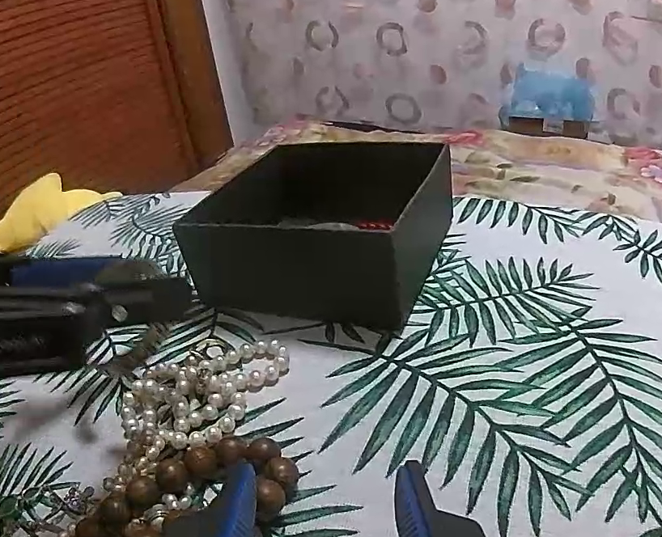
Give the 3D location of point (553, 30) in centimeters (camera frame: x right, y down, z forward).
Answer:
(87.2, -99.1, 169.9)

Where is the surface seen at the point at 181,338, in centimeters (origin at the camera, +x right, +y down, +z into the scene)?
(-8.6, 3.9, 27.5)

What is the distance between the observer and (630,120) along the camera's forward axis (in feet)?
5.584

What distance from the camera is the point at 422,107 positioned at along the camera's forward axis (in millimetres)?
2086

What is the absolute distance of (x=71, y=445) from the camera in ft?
0.701

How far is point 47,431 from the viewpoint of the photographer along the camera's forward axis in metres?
0.225

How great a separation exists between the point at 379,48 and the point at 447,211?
6.345ft

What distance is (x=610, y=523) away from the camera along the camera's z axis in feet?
0.456

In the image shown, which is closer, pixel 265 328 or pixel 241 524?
pixel 241 524

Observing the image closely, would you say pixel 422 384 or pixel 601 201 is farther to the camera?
pixel 601 201

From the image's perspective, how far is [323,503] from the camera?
0.171 metres

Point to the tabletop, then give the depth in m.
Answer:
[610,389], 0.192 m

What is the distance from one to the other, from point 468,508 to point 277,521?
7.1 cm

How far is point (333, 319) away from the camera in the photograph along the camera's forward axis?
26.0 centimetres

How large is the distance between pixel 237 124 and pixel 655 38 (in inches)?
78.44

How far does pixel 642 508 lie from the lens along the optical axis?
14.0 centimetres

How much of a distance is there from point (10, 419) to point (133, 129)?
3.794 feet

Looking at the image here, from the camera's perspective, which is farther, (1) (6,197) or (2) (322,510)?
(1) (6,197)
